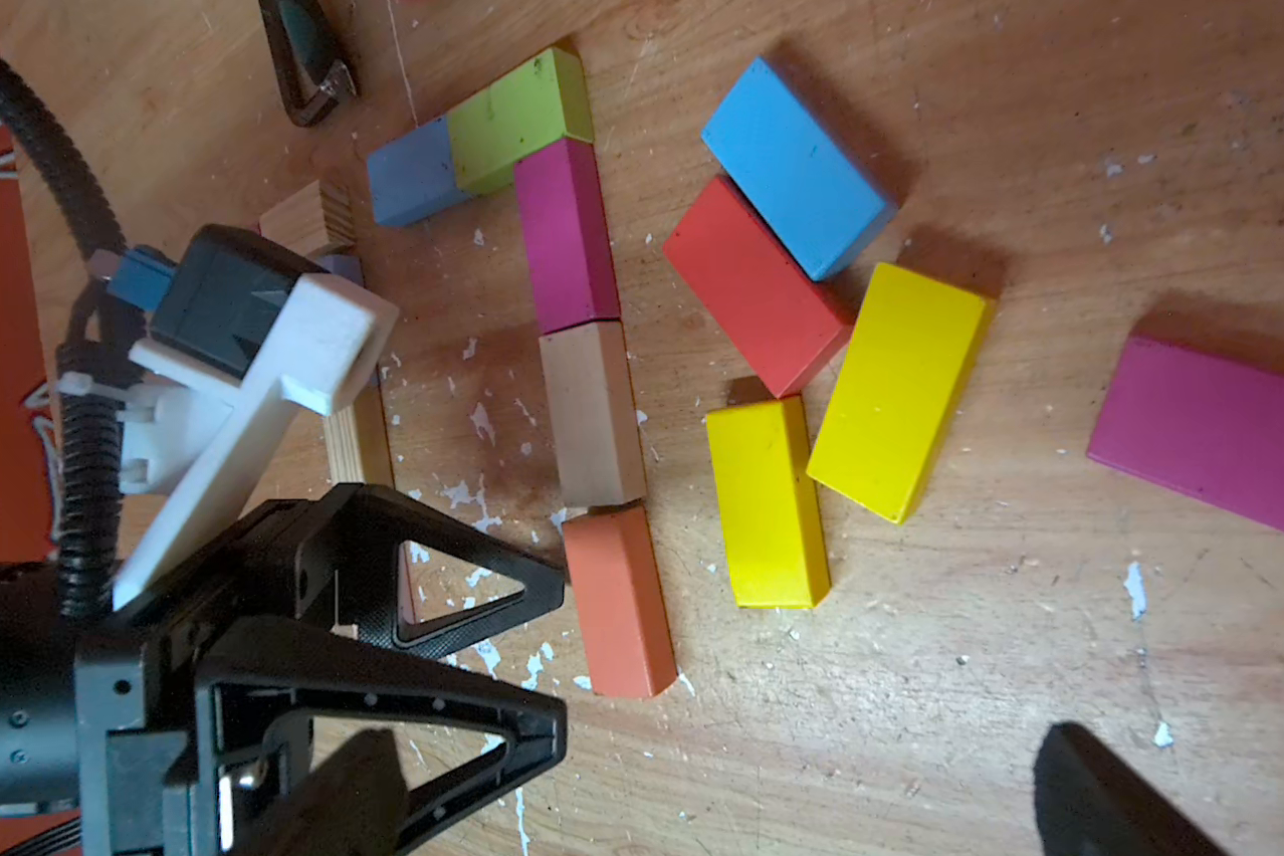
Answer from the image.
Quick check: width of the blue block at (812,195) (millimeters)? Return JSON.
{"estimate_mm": 28}
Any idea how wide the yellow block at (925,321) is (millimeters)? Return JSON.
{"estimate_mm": 31}
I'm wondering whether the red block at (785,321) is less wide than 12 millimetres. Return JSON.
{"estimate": false}
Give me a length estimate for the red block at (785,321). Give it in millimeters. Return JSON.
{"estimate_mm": 62}
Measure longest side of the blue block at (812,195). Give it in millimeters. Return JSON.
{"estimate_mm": 61}
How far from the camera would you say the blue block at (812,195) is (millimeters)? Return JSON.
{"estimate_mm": 191}
